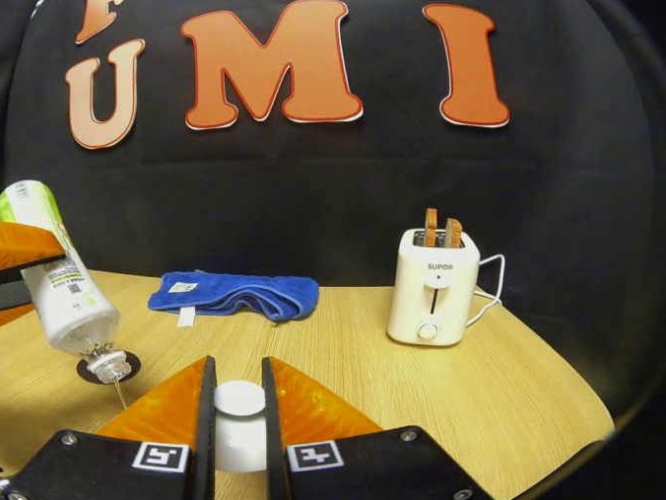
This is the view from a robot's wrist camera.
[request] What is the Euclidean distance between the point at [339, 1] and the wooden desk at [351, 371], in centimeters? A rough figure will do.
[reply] 69
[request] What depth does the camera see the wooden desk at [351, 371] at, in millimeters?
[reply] 364
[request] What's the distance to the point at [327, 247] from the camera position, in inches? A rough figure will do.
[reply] 24
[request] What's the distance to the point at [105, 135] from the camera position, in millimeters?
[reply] 530
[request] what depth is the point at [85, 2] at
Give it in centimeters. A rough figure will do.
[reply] 41
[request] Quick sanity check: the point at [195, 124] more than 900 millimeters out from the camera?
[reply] nope
